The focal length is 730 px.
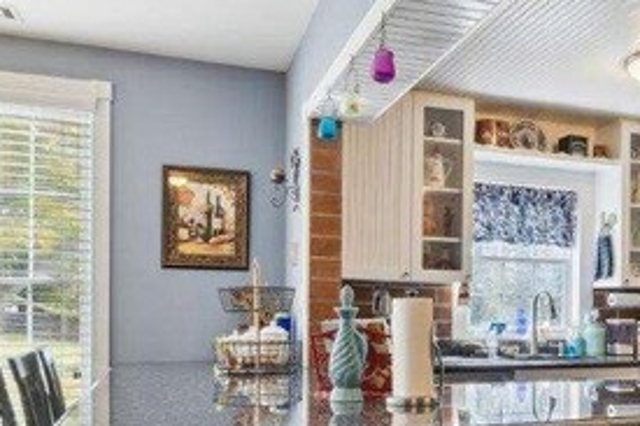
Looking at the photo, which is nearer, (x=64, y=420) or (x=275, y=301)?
(x=64, y=420)

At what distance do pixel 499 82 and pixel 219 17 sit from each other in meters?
1.50

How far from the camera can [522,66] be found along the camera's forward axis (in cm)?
381

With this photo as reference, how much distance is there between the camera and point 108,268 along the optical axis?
4349 mm

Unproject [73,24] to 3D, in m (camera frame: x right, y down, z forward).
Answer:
(-1.20, -0.92, 4.17)

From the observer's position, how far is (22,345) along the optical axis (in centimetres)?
425

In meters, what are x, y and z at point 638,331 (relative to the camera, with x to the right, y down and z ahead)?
(1.97, 0.72, 4.25)

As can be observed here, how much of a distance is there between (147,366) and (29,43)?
6.15ft

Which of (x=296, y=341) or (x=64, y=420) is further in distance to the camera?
(x=296, y=341)

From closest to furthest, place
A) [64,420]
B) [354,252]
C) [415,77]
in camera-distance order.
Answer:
[64,420] → [415,77] → [354,252]

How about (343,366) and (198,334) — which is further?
(198,334)

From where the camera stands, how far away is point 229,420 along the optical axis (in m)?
1.85

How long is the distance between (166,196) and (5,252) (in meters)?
0.86

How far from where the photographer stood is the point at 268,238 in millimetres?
4565

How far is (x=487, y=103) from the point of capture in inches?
181

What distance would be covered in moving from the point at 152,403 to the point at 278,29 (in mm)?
2356

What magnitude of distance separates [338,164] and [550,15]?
126 cm

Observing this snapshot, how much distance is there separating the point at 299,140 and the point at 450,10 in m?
1.65

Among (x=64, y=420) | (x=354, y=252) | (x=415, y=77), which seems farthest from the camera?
(x=354, y=252)

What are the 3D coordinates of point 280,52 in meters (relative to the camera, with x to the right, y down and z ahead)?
(-0.19, -0.87, 4.35)

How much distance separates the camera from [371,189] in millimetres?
4183

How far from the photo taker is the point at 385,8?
2.51m

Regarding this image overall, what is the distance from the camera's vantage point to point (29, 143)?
14.4 ft
